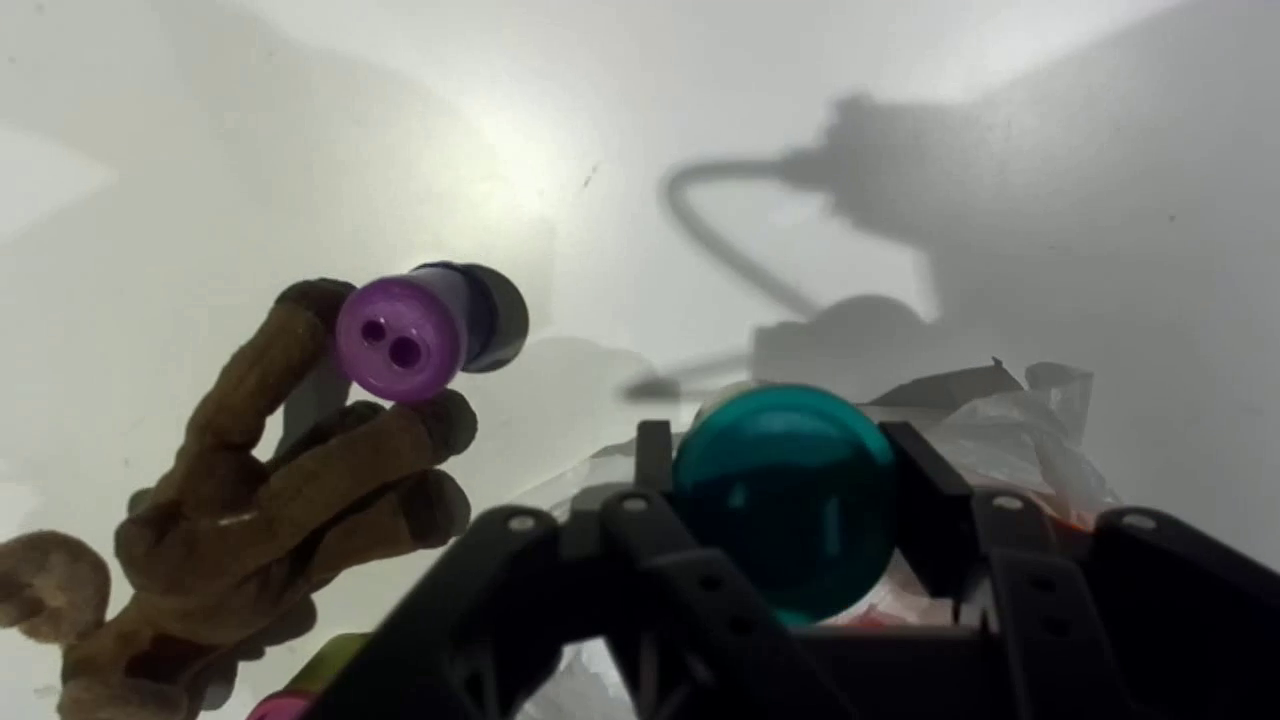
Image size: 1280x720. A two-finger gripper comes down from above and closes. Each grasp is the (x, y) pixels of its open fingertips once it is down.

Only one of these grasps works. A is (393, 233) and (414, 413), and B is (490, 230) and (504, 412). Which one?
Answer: A

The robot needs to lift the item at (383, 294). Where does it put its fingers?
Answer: [[377, 249], [472, 399]]

